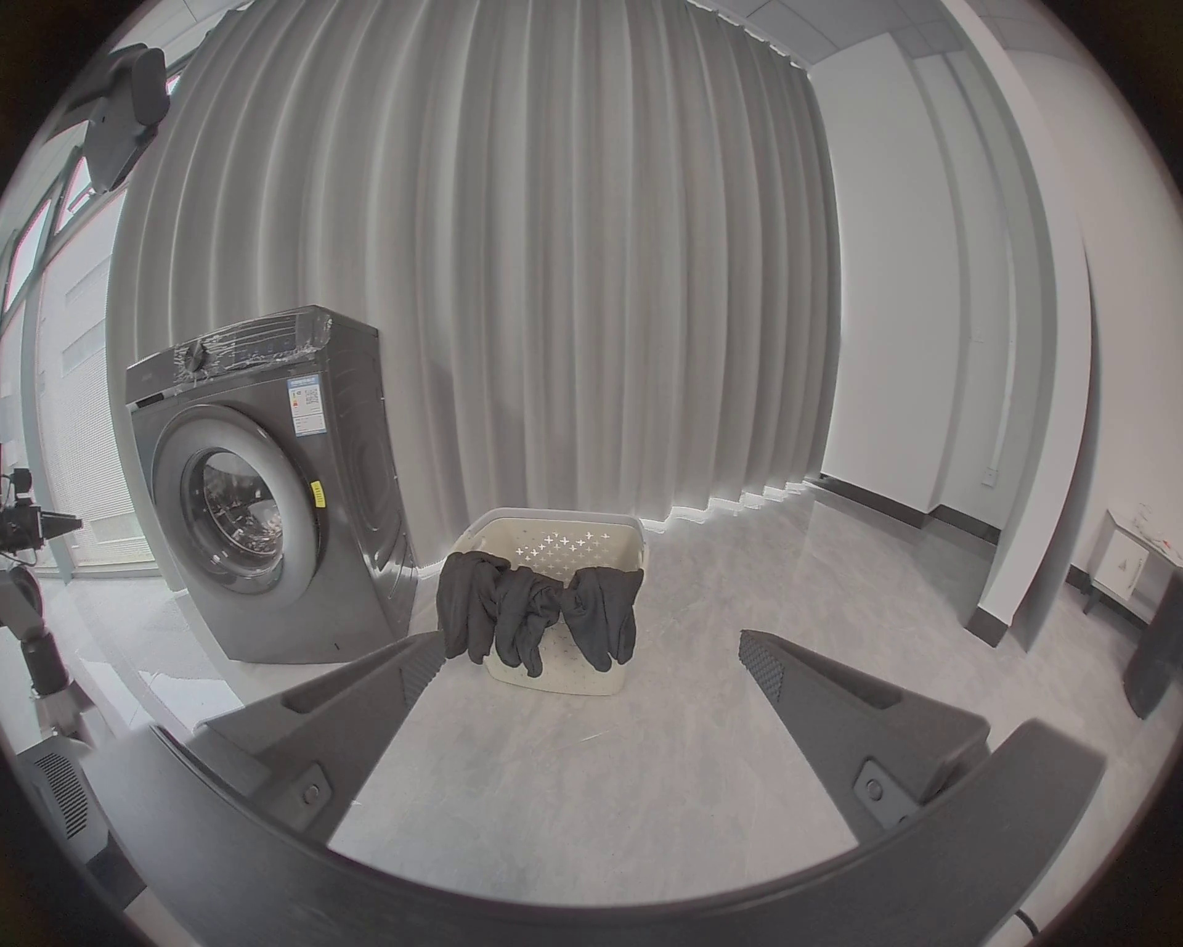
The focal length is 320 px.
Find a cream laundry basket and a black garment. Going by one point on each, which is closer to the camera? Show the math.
Cream laundry basket: at (556, 544), depth ≈ 78.7 cm
Black garment: at (597, 600), depth ≈ 49.2 cm
Depths: 49.2 < 78.7
Closer: black garment
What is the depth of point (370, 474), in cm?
69.9
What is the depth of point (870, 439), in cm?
146.7
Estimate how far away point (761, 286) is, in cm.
120.9
